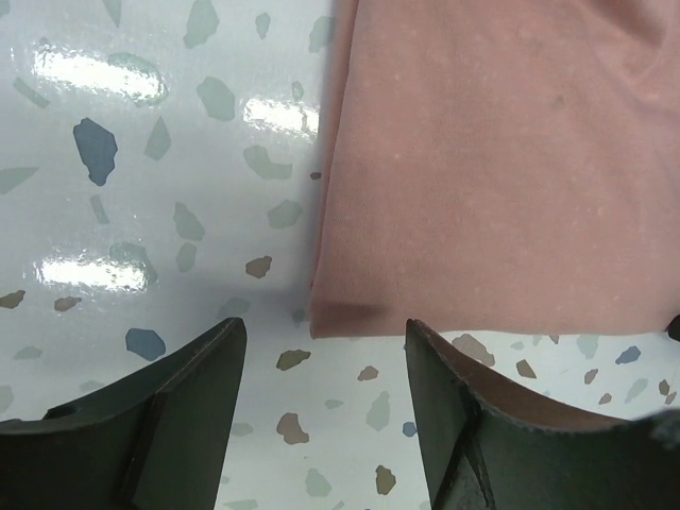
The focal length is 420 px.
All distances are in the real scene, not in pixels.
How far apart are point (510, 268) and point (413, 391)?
83mm

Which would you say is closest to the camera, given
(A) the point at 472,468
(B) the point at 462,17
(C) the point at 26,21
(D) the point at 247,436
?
(A) the point at 472,468

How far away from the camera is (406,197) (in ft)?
0.545

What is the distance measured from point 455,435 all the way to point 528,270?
122 millimetres

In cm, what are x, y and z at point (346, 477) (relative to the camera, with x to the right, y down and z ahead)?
(0.0, 11.0, 20.6)

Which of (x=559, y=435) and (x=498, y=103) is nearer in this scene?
(x=559, y=435)

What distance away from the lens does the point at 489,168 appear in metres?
0.170

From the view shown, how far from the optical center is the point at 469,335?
0.684 feet

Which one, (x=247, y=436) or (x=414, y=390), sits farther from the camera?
(x=247, y=436)

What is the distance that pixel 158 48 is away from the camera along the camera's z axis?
0.456ft

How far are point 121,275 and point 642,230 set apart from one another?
0.231 meters

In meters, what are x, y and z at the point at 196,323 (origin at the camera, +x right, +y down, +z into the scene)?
(-0.060, 0.026, 0.165)

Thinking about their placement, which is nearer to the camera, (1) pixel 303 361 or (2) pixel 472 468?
(2) pixel 472 468

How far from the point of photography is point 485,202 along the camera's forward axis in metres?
0.174

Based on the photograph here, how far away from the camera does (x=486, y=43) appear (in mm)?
157

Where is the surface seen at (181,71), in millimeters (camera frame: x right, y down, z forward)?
(-58, -65, 143)

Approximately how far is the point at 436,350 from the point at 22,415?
0.155 metres

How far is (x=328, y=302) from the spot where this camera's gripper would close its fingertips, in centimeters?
2.3

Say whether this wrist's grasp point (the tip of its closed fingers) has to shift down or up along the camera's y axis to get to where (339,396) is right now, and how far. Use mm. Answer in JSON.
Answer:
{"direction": "down", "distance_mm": 40}

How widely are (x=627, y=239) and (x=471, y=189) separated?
3.48 inches

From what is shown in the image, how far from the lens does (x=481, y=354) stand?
21.4 cm

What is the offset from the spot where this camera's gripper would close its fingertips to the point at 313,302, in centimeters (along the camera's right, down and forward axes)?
(-0.5, -0.6, 2.2)

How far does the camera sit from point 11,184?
0.444 ft

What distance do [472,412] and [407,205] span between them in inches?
4.09

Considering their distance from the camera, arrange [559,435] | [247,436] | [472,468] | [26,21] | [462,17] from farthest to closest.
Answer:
[247,436] > [462,17] > [26,21] > [472,468] > [559,435]

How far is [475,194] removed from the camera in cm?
17.2

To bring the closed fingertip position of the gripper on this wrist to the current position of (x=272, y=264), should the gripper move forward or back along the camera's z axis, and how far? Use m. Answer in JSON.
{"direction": "forward", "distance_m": 0.021}
